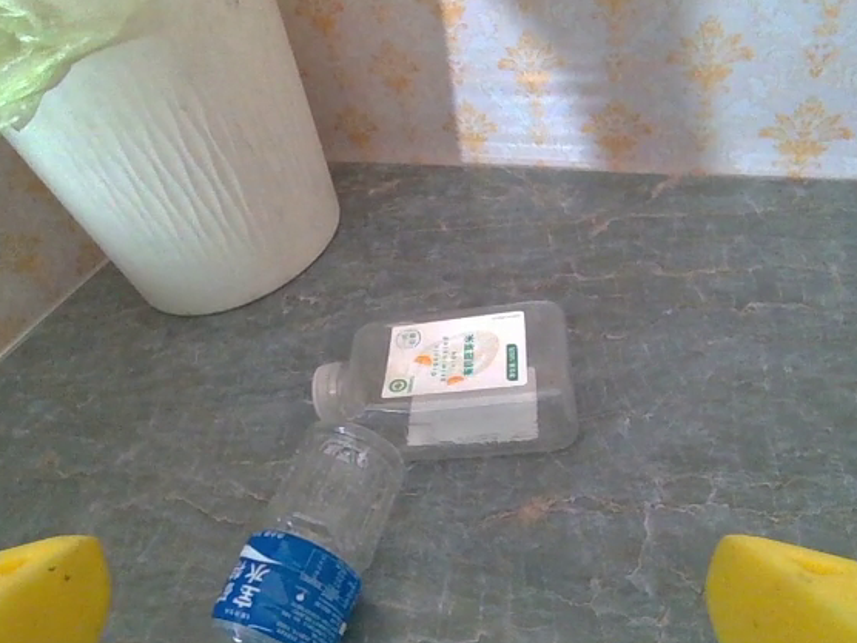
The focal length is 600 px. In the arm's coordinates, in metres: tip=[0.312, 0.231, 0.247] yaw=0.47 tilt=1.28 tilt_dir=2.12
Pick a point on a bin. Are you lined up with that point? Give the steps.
Bin: pixel (184, 171)
Where the gripper would land if it went straight down: below the image
Gap right in the image ≈ -0.192 m
Gap up in the image ≈ 0.368 m
Image right, in the arm's axes = (cos(yaw), sin(yaw)) = (cos(0.47), sin(0.47)) = (0.892, 0.453)
Image up, in the arm's axes = (-sin(yaw), cos(yaw)) = (-0.453, 0.892)
Move = gap right · image right + gap up · image up = -0.192 · (0.892, 0.453) + 0.368 · (-0.453, 0.892) = (-0.338, 0.241) m
New position = tip + move = (0.312, 0.231) + (-0.338, 0.241) = (-0.026, 0.472) m
Distance to move = √((-0.338)² + 0.241²) = 0.415 m
Lined up (within 0.02 m)? 0.415 ≥ 0.02, so no
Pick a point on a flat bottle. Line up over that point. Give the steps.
Flat bottle: pixel (469, 381)
Where the gripper would land if it went straight down: below the image
Gap right in the image ≈ -0.009 m
Gap up in the image ≈ 0.194 m
Image right, in the arm's axes = (cos(yaw), sin(yaw)) = (cos(0.47), sin(0.47)) = (0.892, 0.453)
Image up, in the arm's axes = (-sin(yaw), cos(yaw)) = (-0.453, 0.892)
Move = gap right · image right + gap up · image up = -0.009 · (0.892, 0.453) + 0.194 · (-0.453, 0.892) = (-0.096, 0.169) m
New position = tip + move = (0.312, 0.231) + (-0.096, 0.169) = (0.216, 0.400) m
Distance to move = √((-0.096)² + 0.169²) = 0.194 m
Lined up to begin with (within 0.02 m)? 0.194 ≥ 0.02, so no
